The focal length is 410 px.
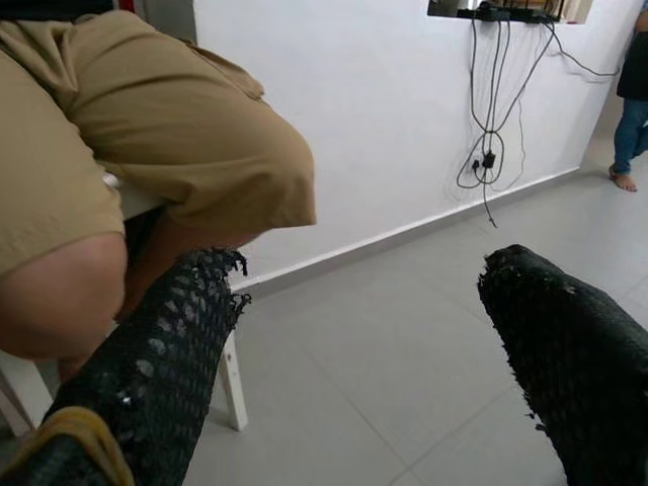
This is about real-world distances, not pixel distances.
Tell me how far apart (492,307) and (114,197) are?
1.282 ft

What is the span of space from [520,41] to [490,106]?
0.821ft

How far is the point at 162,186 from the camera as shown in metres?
0.495

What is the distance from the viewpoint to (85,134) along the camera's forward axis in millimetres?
510

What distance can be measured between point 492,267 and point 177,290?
0.228ft

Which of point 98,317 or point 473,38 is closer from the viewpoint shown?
point 98,317

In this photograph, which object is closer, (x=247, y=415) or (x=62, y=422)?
(x=62, y=422)

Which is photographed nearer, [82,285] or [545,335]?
[545,335]

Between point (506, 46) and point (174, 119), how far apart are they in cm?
144.7

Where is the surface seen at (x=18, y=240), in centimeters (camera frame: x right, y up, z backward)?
(-21.0, -0.3, -29.1)

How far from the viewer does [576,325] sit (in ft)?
0.229

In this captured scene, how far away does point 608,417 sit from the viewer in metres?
0.061

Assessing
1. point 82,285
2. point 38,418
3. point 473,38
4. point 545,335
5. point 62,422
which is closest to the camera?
point 62,422

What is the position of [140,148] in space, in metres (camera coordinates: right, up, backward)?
(-0.214, 0.106, -0.498)

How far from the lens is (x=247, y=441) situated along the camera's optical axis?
94.7cm

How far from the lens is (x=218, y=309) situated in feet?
0.290

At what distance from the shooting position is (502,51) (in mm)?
1504

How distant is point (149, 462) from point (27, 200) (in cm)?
31.9

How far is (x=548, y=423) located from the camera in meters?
0.077

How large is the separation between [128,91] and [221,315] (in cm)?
50.1

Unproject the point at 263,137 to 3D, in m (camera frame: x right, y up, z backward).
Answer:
(-0.065, 0.119, -0.495)

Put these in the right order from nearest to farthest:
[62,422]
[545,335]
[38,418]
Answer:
[62,422]
[545,335]
[38,418]

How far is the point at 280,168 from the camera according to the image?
0.490 meters
